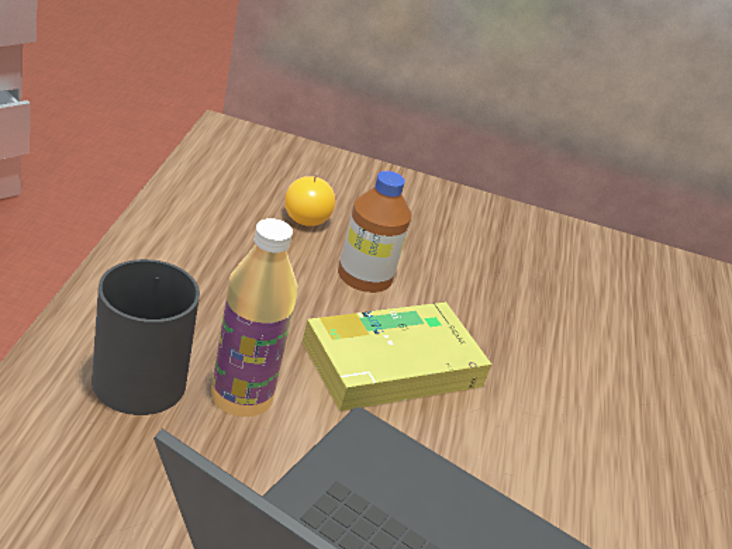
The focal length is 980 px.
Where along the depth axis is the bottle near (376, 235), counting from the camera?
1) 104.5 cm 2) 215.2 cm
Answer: 1)
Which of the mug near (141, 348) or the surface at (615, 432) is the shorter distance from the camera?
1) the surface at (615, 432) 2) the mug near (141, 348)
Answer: 2)
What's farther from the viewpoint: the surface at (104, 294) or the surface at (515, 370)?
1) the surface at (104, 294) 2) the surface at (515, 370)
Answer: 2)
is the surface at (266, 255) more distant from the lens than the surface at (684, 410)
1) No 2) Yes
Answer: 1)
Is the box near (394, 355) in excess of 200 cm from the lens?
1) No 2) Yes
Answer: 1)
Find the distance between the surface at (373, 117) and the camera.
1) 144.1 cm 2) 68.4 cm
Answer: 1)
